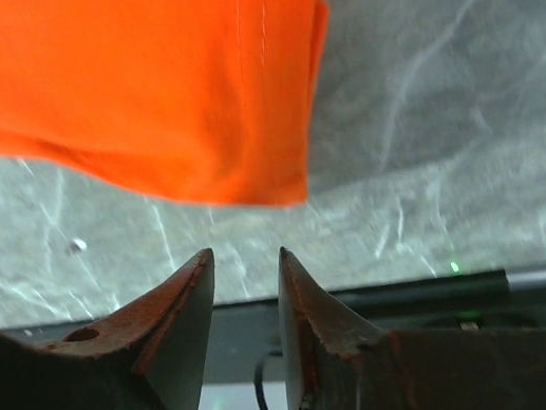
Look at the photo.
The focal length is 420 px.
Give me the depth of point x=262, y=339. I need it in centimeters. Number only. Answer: 27
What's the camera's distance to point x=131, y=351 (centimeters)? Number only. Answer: 6
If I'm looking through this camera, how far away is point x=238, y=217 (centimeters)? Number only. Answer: 18
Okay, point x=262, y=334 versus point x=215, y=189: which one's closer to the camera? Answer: point x=215, y=189
